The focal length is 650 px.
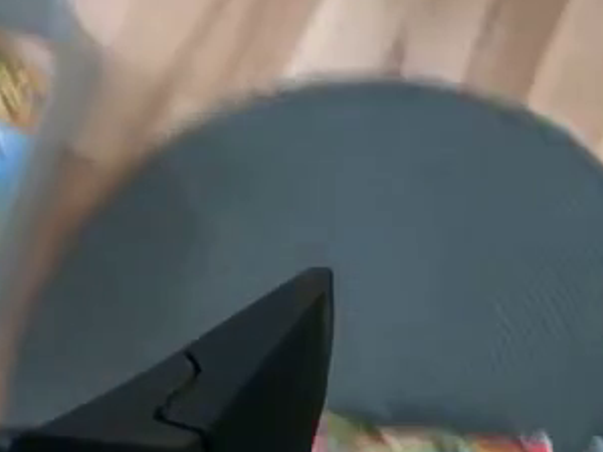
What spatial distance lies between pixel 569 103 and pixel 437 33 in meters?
0.093

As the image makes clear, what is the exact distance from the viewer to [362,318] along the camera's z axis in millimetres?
358

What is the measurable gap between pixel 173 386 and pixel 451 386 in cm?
31.0

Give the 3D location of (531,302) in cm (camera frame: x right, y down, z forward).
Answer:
(13.2, 4.5, 36.1)

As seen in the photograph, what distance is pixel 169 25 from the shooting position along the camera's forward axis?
1.218 feet

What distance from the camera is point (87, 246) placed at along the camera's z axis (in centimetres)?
35.9

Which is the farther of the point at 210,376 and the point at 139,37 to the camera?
the point at 139,37

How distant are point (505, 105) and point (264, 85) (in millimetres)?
141

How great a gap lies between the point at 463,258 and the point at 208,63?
0.586ft

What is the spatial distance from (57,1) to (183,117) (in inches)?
3.21

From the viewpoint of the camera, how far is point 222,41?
371 mm

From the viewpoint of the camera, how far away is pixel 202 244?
0.360 m

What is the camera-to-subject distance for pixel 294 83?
0.372m

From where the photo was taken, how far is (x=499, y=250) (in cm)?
36.3

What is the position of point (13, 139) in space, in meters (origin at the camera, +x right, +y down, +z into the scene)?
(-0.143, -0.045, 0.362)

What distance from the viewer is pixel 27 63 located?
36.6cm

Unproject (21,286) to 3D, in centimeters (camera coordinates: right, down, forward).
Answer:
(-13.6, 2.9, 35.8)

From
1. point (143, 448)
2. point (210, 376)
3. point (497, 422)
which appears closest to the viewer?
point (143, 448)

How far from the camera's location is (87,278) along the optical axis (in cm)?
35.8

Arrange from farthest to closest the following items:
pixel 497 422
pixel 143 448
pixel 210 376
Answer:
pixel 497 422, pixel 210 376, pixel 143 448

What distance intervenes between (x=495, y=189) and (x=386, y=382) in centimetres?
12.5

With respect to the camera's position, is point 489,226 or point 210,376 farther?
point 489,226
